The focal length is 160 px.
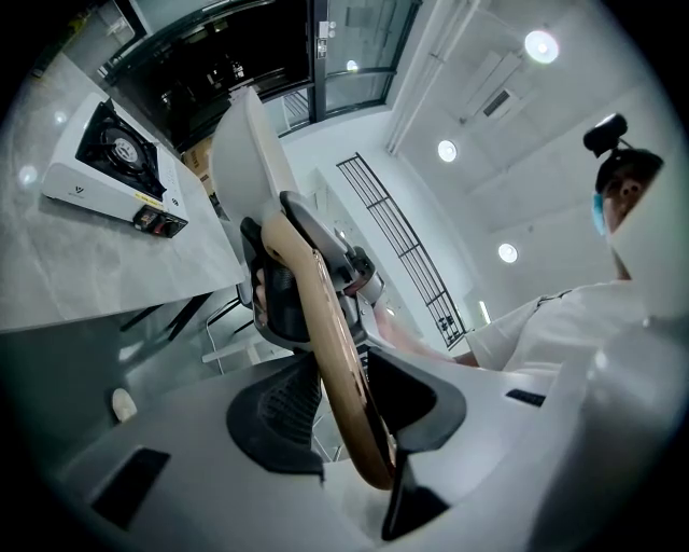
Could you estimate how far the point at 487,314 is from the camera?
3.417 meters

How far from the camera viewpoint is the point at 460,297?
11.427 ft

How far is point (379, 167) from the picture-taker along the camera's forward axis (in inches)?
133.07

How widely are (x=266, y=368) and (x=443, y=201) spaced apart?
14.231 feet

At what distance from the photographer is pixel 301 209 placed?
0.130 m

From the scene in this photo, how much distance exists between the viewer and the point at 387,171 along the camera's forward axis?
339.8 cm

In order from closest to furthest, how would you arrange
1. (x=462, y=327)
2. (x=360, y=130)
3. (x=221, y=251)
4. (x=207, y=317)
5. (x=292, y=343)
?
(x=292, y=343), (x=221, y=251), (x=207, y=317), (x=360, y=130), (x=462, y=327)

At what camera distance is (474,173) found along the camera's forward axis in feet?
7.900

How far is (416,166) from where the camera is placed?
327.0cm

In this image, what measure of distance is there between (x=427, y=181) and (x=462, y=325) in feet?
11.935

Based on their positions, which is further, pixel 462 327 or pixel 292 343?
pixel 462 327

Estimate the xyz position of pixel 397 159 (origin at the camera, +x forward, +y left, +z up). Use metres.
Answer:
(3.457, -1.322, 2.877)

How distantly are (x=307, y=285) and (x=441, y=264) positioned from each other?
13.314 ft

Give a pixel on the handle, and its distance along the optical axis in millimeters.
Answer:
[334, 355], 92 millimeters

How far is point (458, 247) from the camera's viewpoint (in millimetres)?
3487

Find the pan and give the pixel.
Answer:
(242, 150)

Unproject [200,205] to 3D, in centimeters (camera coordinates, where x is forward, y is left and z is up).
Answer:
(58.0, 67.4, 32.3)

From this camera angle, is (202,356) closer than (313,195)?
Yes

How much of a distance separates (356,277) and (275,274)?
82 mm
